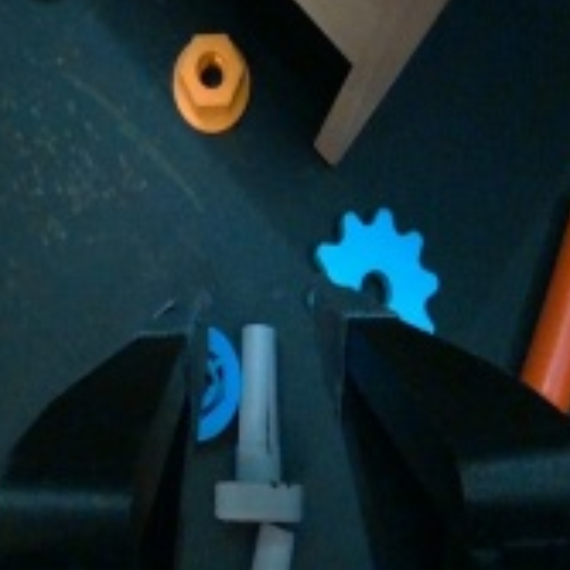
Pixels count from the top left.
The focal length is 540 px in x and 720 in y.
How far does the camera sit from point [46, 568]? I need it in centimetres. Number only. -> 6.9
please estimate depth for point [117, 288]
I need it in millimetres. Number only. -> 225
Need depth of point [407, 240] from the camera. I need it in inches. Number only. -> 9.4
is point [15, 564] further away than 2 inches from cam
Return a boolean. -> True
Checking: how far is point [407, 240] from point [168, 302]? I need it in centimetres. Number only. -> 10.5
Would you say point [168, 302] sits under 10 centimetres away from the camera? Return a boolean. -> False
